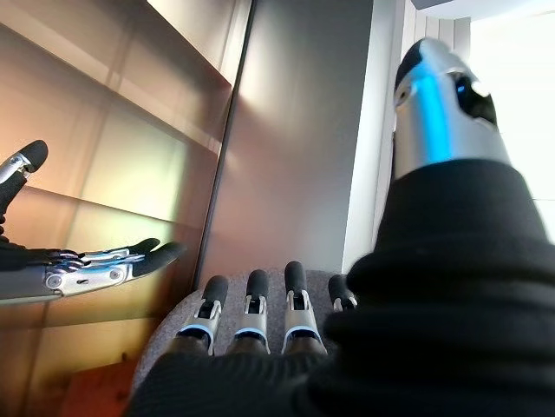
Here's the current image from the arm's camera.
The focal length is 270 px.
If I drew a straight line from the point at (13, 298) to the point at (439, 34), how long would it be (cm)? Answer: Close to 238.1 centimetres.
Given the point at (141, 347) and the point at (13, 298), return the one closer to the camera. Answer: It looks like the point at (13, 298) is nearer.
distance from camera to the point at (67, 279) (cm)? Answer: Depth: 15.9 centimetres.
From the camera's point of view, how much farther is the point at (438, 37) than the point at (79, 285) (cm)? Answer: Close to 160.6 centimetres.
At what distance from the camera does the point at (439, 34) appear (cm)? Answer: I'd estimate 177.3 centimetres.
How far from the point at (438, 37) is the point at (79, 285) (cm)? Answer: roughly 233.7 centimetres
